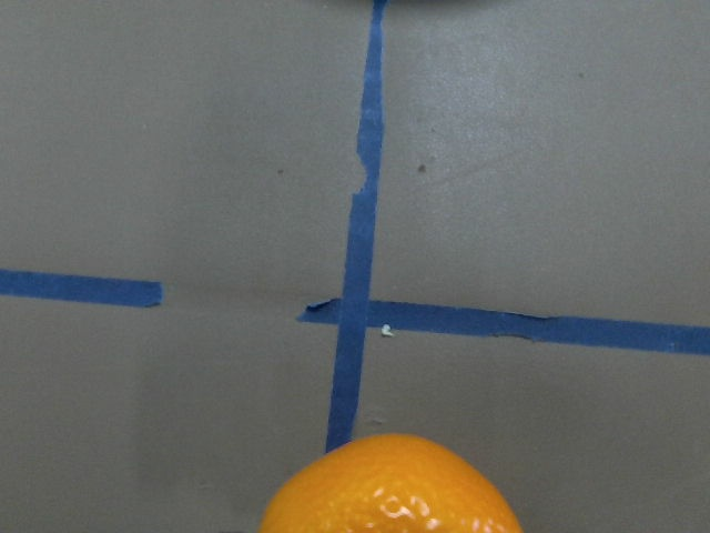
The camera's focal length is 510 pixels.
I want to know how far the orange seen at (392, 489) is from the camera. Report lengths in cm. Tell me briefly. The camera sees the orange seen at (392, 489) at a depth of 12.8 cm.
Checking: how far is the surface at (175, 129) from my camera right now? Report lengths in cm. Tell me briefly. The surface at (175, 129) lies at roughly 20.3 cm from the camera.
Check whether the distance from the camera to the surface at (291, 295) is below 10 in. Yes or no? yes
